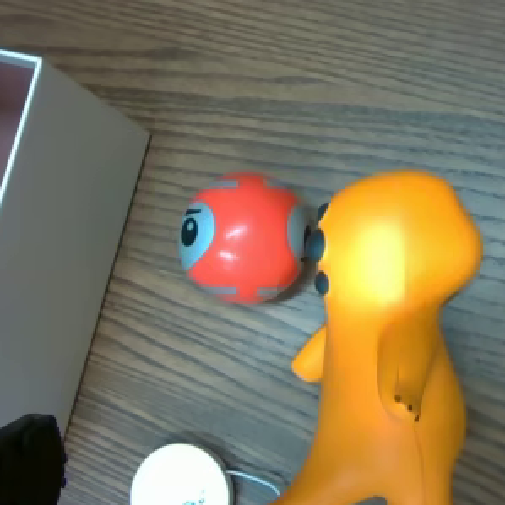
(1) Tell me the distance from the viewpoint to the painted eye at (200, 222). No need to be exact. Answer in a sentence.
Solution: That's 0.23 m.
(2) Could you tell me the width of the red ball? No need to be exact. Tell me briefly.
Solution: Roughly 0.05 m.
